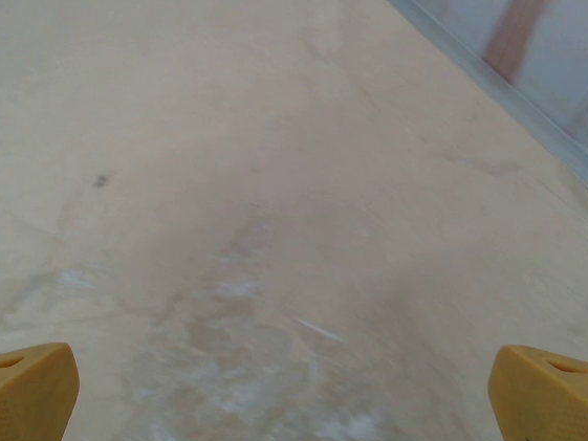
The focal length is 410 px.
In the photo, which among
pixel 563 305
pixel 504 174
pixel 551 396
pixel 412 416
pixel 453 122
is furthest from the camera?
pixel 453 122

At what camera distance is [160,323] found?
0.17m

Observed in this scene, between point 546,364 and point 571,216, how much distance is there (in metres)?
0.14

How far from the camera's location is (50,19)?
0.965 ft

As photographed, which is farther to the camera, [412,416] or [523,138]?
[523,138]

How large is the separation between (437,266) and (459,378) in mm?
47

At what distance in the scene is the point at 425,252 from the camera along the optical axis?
18.6 cm

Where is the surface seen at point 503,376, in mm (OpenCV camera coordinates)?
(45, 34, 91)

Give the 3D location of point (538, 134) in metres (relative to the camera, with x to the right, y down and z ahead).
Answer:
(0.129, -0.046, 0.221)

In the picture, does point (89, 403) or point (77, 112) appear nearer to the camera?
point (89, 403)

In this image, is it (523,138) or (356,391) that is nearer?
(356,391)

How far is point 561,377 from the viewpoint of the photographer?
0.250 feet

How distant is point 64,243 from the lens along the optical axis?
19.3cm

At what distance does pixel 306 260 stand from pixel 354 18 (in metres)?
0.19

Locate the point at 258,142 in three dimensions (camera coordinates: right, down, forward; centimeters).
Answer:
(-2.0, -4.2, 22.4)

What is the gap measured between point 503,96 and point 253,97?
145 millimetres

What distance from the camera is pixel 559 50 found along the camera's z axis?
10.36 inches

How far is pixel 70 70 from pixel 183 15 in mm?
88

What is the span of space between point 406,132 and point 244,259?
4.45 inches

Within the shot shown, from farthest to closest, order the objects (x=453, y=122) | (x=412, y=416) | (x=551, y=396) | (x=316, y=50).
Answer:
(x=316, y=50)
(x=453, y=122)
(x=412, y=416)
(x=551, y=396)

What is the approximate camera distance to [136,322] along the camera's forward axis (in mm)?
172

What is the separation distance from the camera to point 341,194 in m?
0.20

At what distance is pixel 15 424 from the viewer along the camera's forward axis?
0.07 meters
